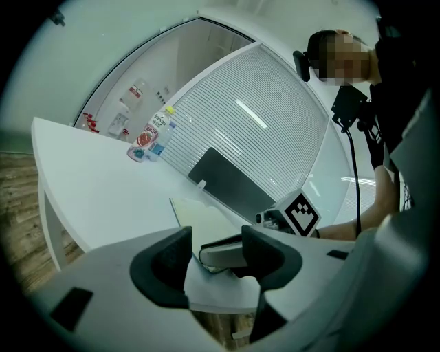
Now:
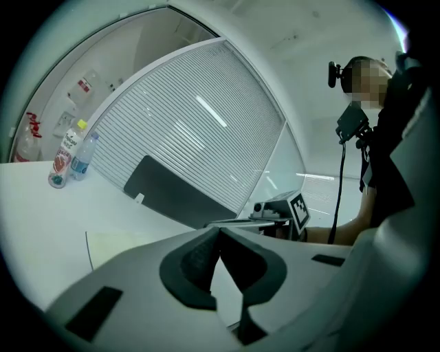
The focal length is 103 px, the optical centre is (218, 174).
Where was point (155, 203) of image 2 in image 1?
[214, 190]
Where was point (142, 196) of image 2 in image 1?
[204, 182]
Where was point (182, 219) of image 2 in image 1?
[235, 208]
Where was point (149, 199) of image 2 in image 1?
[210, 186]
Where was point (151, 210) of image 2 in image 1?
[210, 196]
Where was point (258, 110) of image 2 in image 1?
[302, 110]
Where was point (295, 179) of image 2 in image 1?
[340, 184]
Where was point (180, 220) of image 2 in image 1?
[233, 209]
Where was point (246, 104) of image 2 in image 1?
[291, 105]
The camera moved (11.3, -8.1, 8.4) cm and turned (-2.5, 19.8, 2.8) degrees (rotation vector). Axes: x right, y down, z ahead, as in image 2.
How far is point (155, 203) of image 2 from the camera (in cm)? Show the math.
Match in image 1: (214, 190)
Lens distortion: too large to triangulate
Estimated depth ≈ 51.1 cm
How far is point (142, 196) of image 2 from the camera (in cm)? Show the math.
Match in image 1: (204, 182)
Lens distortion: too large to triangulate
Estimated depth ≈ 47.1 cm
